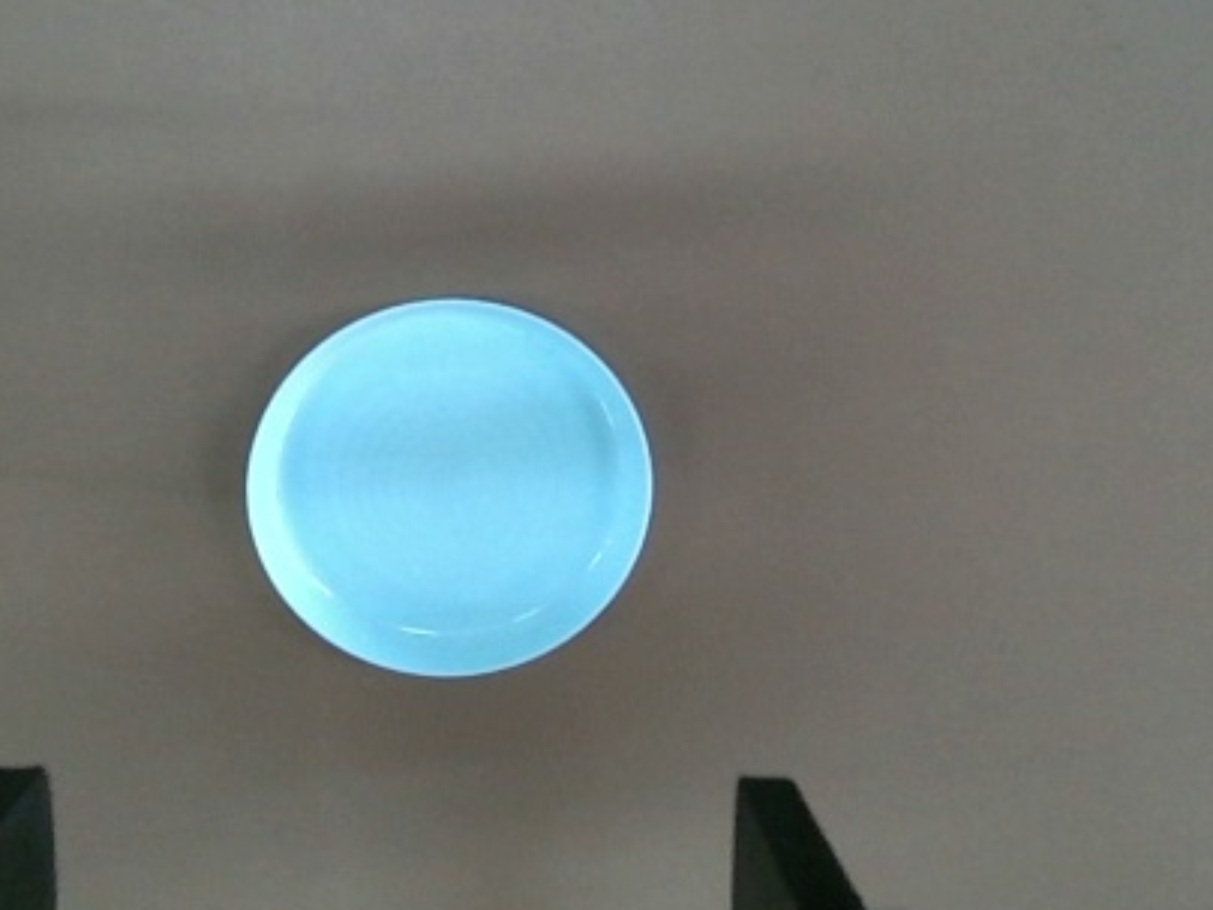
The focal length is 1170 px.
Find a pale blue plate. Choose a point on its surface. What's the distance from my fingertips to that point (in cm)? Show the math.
Where the fingertips would meet: pixel (405, 806), depth: about 16.4 cm
Pale blue plate: pixel (451, 488), depth: about 54.1 cm
Forward = object depth - fingertip depth = 54.1 - 16.4 = 37.7 cm
Right of the fingertips: about -0.3 cm
Down from the fingertips: about -1.1 cm
Straight-line distance = sqrt(forward^2 + right^2 + down^2) = sqrt(37.7^2 + (-0.3)^2 + (-1.1)^2) = 37.7 cm
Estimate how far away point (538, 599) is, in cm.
55.4
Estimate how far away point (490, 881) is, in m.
0.605
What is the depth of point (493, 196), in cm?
50.9
